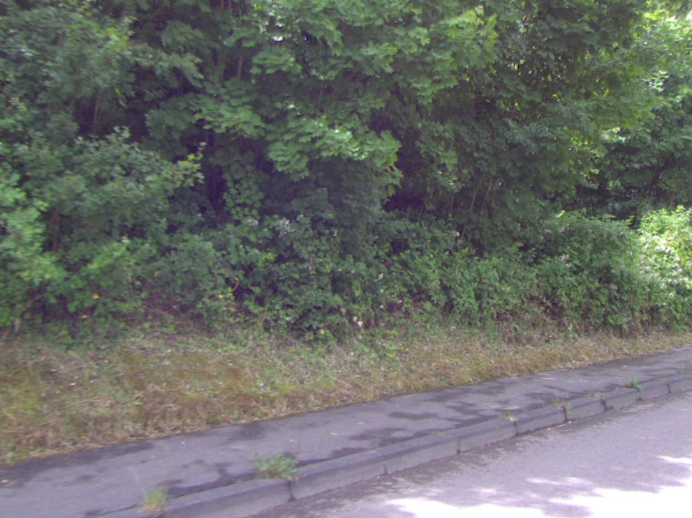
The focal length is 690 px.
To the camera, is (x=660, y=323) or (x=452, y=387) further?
(x=660, y=323)

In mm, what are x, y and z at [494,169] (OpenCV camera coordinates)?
(2202, -1314, 10943)

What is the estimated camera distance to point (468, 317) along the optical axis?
1074 cm

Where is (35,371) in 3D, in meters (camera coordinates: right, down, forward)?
(-2.57, 0.90, 5.45)

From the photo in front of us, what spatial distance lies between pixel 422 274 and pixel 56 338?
216 inches

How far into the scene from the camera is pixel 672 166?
17.9m

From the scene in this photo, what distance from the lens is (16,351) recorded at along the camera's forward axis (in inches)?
219

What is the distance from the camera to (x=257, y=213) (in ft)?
29.2

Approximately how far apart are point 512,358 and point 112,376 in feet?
20.3

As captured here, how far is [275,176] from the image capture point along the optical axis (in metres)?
8.31

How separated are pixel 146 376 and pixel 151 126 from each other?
9.81 feet

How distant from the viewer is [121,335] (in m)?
6.49

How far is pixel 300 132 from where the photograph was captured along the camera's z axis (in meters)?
7.84

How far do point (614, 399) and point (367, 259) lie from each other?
11.1 feet

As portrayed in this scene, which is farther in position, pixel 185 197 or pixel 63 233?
pixel 185 197

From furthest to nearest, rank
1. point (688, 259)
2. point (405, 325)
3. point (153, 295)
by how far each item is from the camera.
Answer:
1. point (688, 259)
2. point (405, 325)
3. point (153, 295)

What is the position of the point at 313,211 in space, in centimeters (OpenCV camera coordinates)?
(-40, -55, 837)

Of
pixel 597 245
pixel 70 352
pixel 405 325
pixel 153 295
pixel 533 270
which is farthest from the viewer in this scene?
pixel 597 245

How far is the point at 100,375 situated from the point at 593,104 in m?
9.10

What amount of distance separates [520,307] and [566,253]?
121 cm

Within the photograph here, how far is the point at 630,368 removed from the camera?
10.5m

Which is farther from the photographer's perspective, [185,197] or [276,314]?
[185,197]

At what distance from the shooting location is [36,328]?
234 inches
